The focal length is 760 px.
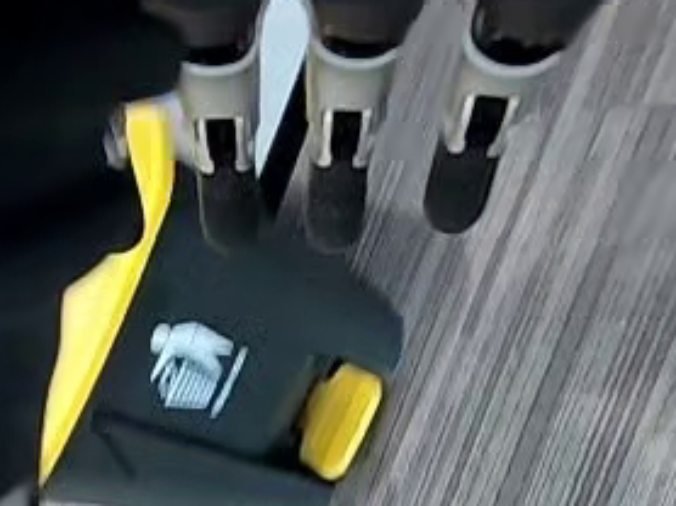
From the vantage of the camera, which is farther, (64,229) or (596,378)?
(596,378)

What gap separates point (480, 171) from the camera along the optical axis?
6.95 inches

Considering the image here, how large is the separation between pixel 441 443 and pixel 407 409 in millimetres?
51

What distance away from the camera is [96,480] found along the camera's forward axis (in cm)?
54.3

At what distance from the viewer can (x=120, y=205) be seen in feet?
0.209

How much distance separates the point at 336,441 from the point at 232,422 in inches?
5.45

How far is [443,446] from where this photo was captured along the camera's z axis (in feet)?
2.422

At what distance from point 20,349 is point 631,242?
0.728 meters

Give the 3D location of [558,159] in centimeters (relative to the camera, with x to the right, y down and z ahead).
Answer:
(20.0, -8.2, 80.0)

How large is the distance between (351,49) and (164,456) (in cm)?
51.6

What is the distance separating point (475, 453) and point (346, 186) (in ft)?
1.911

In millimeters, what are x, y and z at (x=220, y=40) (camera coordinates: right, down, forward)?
(-17, -30, 117)

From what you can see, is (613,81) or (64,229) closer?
(64,229)

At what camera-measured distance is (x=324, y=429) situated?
2.526ft

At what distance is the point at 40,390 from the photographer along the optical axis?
0.063 meters

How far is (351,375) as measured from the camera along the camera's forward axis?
2.583ft

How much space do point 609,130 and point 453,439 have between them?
12.20 inches

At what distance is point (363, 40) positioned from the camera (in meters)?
0.146

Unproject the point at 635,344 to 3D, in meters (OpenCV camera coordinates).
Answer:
(0.243, 0.080, 0.694)

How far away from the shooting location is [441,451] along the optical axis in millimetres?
738
